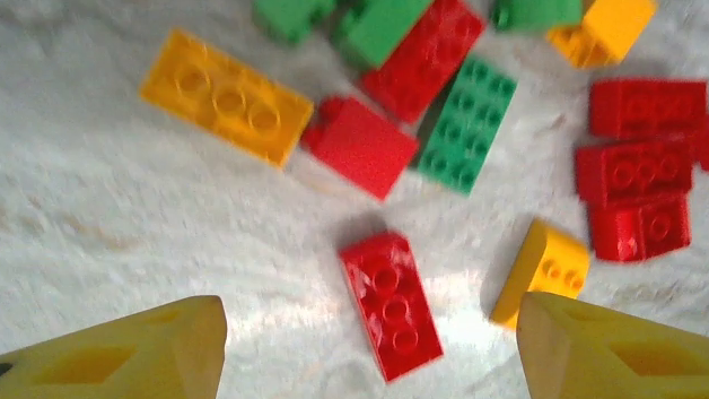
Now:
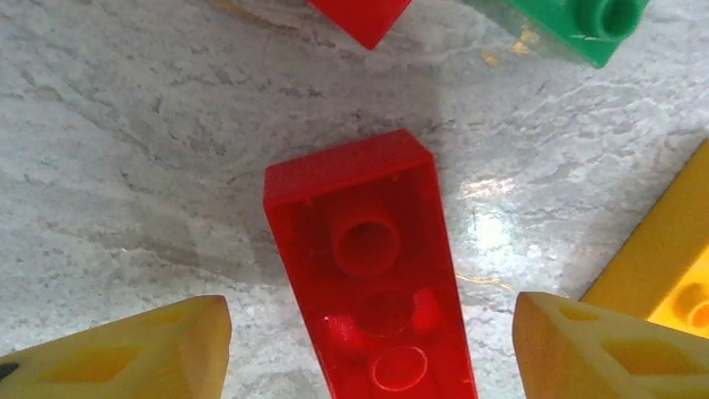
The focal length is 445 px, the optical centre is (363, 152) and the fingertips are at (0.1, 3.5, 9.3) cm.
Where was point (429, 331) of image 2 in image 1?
[417, 318]
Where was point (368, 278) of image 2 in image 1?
[387, 293]
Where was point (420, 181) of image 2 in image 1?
[404, 249]
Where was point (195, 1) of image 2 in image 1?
[305, 187]
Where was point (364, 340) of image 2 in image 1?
[388, 326]
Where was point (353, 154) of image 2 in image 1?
[375, 242]
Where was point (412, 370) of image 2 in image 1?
[411, 341]
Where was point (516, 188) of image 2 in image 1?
[448, 251]
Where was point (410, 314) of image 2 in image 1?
[407, 309]
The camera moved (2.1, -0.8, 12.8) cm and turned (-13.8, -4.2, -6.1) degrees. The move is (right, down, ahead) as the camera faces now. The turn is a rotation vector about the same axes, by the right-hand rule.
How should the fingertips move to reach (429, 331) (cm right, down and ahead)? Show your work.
Same point in image 1: (417, 318)
Lens distortion: small
With the camera's turn undone = (417, 318) rotated by (13.8, 4.2, 6.1) degrees = (435, 211)
Shift in y = 211 - 331 = -120 px
Pixels from centre = 211 - 152 = 59 px
Depth = (focal length * move down - pixels from centre * move ahead) / shift = (445 * (-0.8) - 59 * 12.8) / (-120) = (-356 - 755.2) / (-120) = -1111.2 / (-120) = 9.3 cm
Right of the camera = (x - centre x) * depth / focal length = (429 - 363) * 9.3 / 445 = 1.4 cm
Down from the camera = (y - centre y) * depth / focal length = (331 - 152) * 9.3 / 445 = 3.7 cm
Offset = (right, down, depth) - fingertips = (1.4, 3.7, 9.3) - (0.1, 3.5, 9.3) = (1.3, 0.2, 0.0) cm
Is that point where the fingertips would close? yes
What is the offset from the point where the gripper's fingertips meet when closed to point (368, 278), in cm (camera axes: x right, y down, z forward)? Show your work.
Same point in image 1: (387, 293)
Lens distortion: small
With the camera's turn undone = (387, 293) rotated by (13.8, 4.2, 6.1) degrees = (409, 185)
Shift in y = 185 - 278 = -93 px
Pixels from centre = 185 - 152 = 33 px
Depth = (focal length * move down - pixels from centre * move ahead) / shift = (445 * (-0.8) - 33 * 12.8) / (-93) = (-356 - 422.4) / (-93) = -778.4 / (-93) = 8.4 cm
Right of the camera = (x - centre x) * depth / focal length = (368 - 363) * 8.4 / 445 = 0.1 cm
Down from the camera = (y - centre y) * depth / focal length = (278 - 152) * 8.4 / 445 = 2.4 cm
Offset = (right, down, depth) - fingertips = (0.1, 2.4, 8.4) - (0.1, 3.5, 9.3) = (0.0, -1.1, -0.9) cm
Is that point where the fingertips would close? maybe
